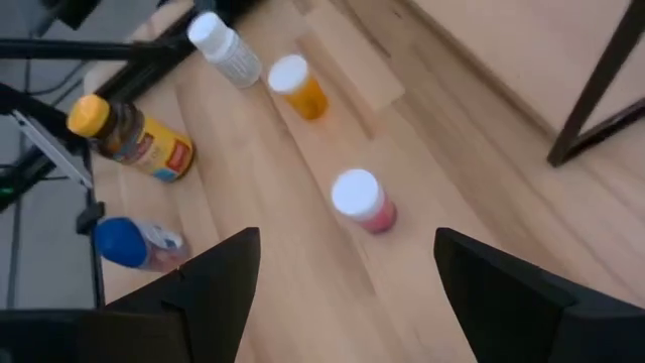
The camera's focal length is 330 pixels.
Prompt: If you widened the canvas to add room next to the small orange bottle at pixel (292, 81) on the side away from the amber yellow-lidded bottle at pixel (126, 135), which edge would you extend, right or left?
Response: right

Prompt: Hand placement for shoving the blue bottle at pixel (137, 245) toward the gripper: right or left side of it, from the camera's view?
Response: left

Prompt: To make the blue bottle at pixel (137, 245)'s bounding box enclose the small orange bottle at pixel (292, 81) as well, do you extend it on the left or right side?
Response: right

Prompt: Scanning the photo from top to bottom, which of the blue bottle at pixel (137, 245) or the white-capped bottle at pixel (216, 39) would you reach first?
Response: the white-capped bottle

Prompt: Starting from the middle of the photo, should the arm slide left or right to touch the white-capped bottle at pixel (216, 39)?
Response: left

